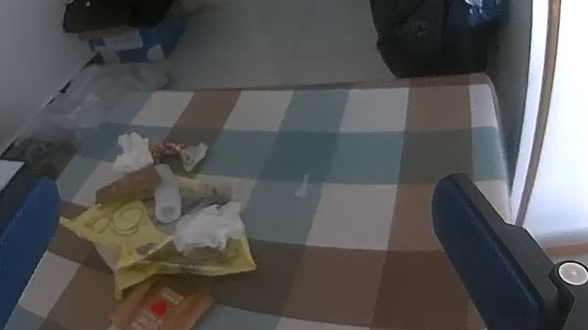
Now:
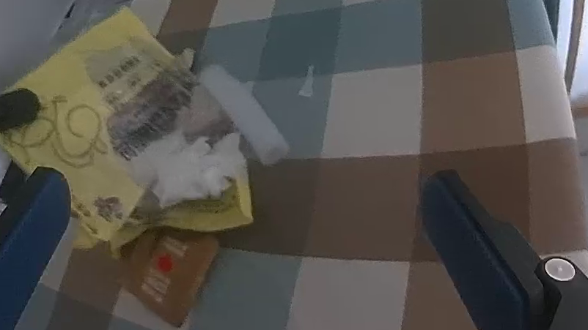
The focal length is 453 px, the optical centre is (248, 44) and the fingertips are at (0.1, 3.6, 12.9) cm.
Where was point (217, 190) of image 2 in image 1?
[224, 244]
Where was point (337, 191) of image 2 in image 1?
[317, 271]
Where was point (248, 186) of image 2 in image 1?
[249, 246]
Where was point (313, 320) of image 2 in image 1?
out of view
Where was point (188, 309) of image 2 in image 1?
out of view
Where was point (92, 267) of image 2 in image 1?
[86, 303]
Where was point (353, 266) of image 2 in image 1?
[323, 327]
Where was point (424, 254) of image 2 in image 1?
[384, 321]
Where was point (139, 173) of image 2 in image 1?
[164, 225]
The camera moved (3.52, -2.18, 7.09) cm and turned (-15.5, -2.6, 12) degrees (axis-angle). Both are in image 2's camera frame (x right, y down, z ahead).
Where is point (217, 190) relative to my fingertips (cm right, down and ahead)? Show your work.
In image 1: (224, 244)
Lens distortion: too large to triangulate
Estimated depth ≈ 25.9 cm
Right of the camera ≈ -1.9 cm
Down from the camera ≈ 8.7 cm
From the fingertips = (right, down, depth) - fingertips = (-1.9, 8.7, 25.9) - (0.1, 3.6, 12.9) = (-2.0, 5.1, 13.0) cm
Between the fingers? no
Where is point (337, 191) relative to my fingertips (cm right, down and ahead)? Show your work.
In image 1: (317, 271)
Lens distortion: too large to triangulate
Estimated depth ≈ 25.0 cm
Right of the camera ≈ 5.2 cm
Down from the camera ≈ 8.5 cm
From the fingertips = (right, down, depth) - fingertips = (5.2, 8.5, 25.0) - (0.1, 3.6, 12.9) = (5.1, 4.9, 12.1) cm
Between the fingers? no
